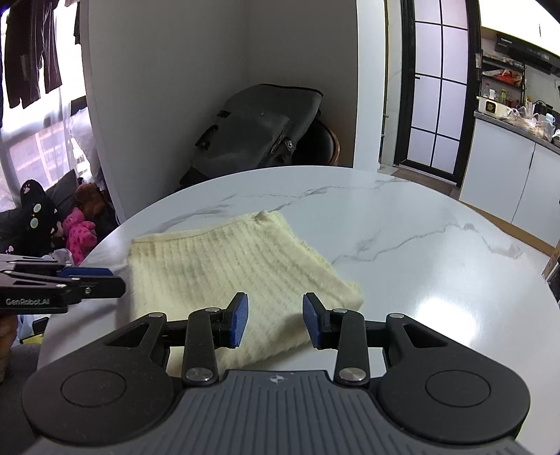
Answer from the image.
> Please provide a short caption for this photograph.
Cream cloth on a white table
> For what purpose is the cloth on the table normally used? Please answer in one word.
Cleaning
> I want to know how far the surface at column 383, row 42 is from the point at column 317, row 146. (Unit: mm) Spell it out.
Five hundred twenty-eight millimetres
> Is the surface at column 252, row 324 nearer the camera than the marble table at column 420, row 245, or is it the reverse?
The surface at column 252, row 324
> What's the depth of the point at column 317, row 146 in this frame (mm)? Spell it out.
Seven hundred thirty-six millimetres
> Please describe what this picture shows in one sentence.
A cream-coloured cloth lies spread on a glossy white table in front of black gripper fingers, with a black bag-like item, a black-framed door and white cabinets in the background.
